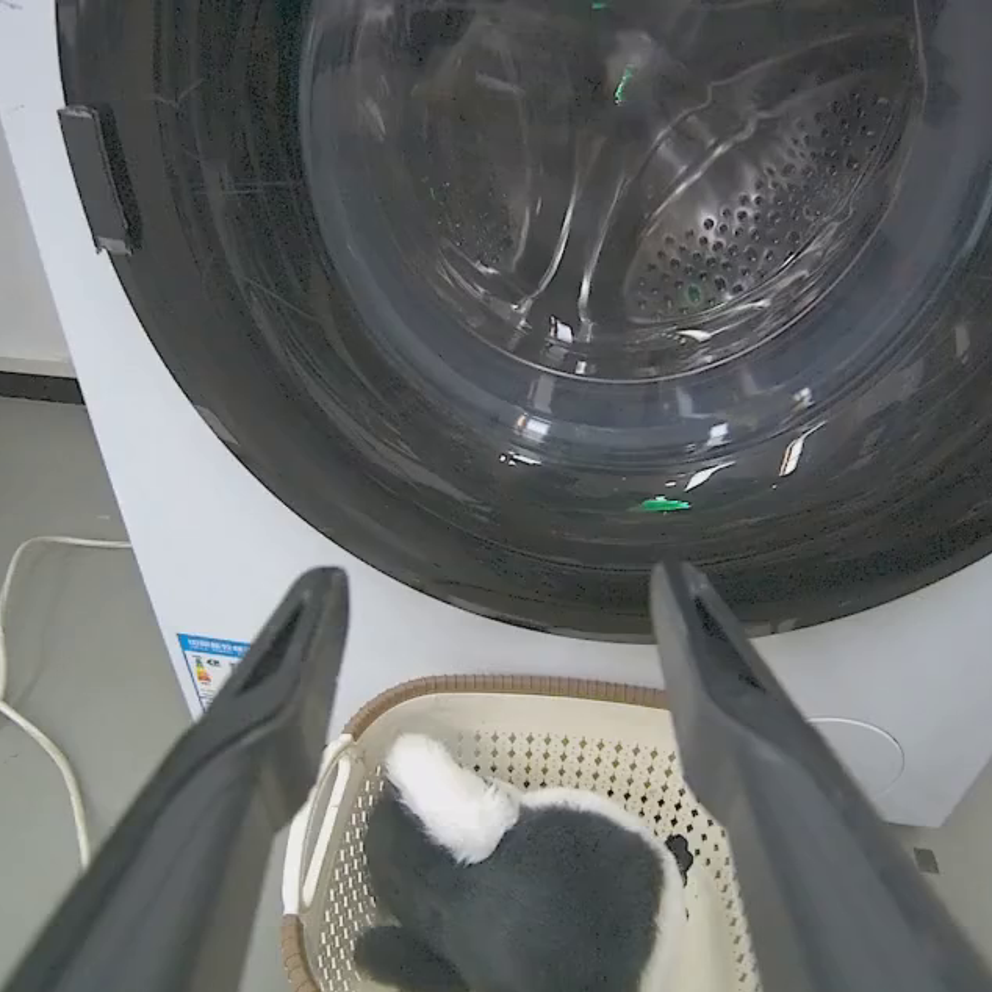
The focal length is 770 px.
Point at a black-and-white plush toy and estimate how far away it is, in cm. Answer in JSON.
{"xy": [529, 886], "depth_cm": 44.9}
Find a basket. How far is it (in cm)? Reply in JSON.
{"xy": [535, 729], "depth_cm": 54.2}
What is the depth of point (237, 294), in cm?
37.0
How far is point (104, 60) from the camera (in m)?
0.307
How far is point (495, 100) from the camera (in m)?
0.353
